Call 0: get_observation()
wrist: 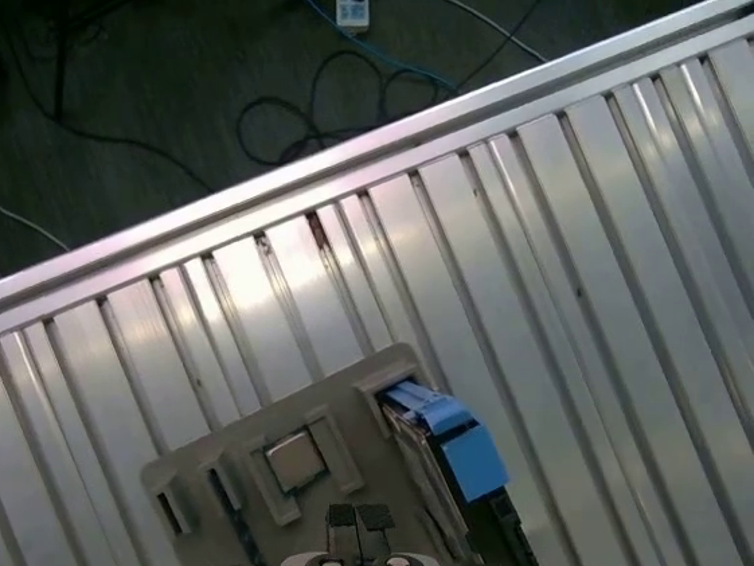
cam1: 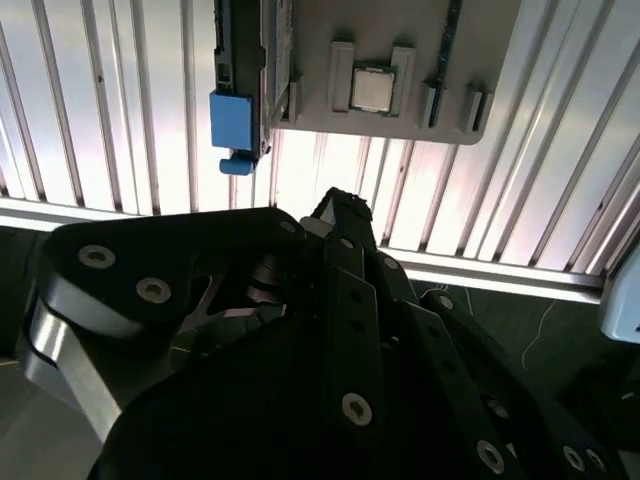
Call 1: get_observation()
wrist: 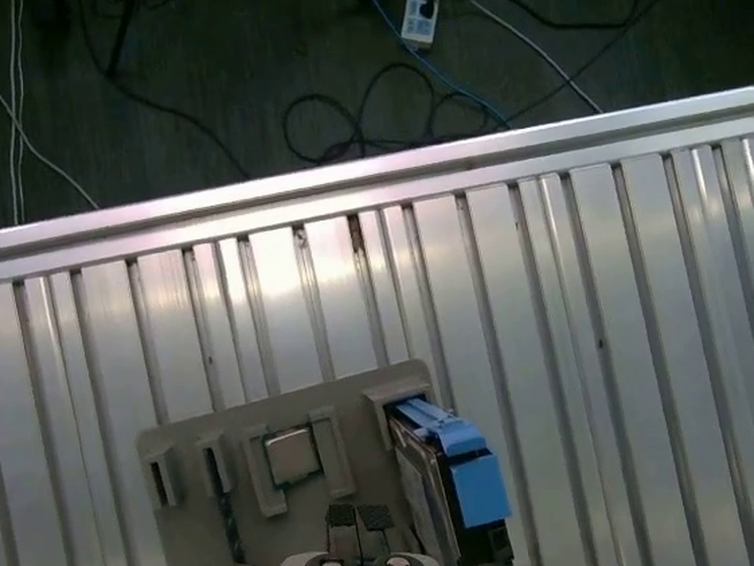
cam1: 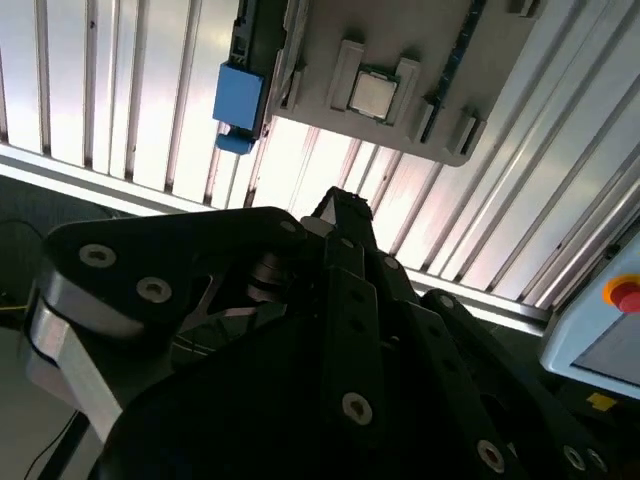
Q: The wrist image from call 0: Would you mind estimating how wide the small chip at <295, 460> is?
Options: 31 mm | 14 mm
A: 31 mm
